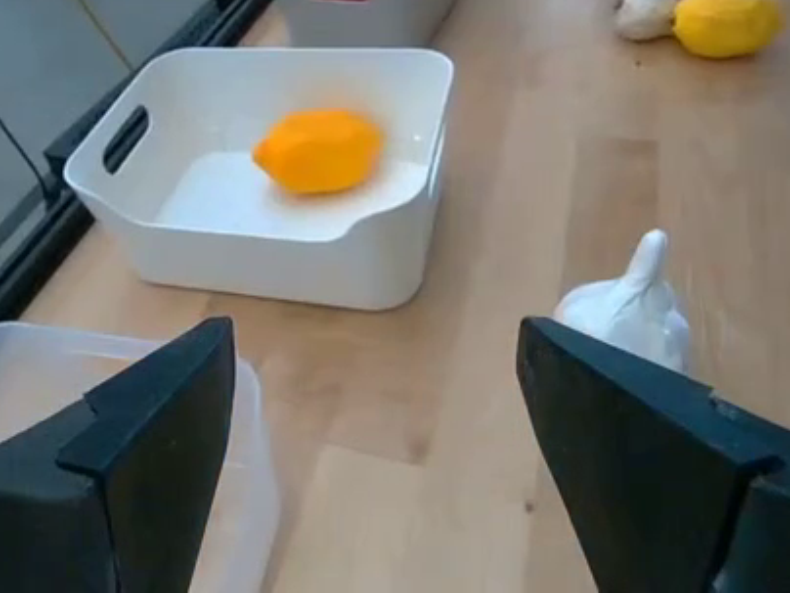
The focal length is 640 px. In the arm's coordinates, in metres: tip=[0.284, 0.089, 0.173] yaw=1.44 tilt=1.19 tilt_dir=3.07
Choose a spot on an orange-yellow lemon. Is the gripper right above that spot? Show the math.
Orange-yellow lemon: at (317, 151)
Spot straight below the gripper: below the picture
Gap right in the picture: about -0.033 m
Gap up in the picture: about 0.251 m
Picture right, in the arm's axes = (cos(yaw), sin(yaw)) = (cos(1.44), sin(1.44)) = (0.130, 0.991)
Picture up, in the arm's axes = (-sin(yaw), cos(yaw)) = (-0.991, 0.130)
Move = gap right * picture right + gap up * picture up = -0.033 * (0.130, 0.991) + 0.251 * (-0.991, 0.130) = (-0.253, 0.000) m
Goal = tip + move = (0.284, 0.089) + (-0.253, 0.000) = (0.031, 0.089) m
Length of the move = sqrt((-0.253)^2 + 0.000^2) = 0.253 m
Lined up (within 0.02 m)? 0.253 >= 0.02, so no
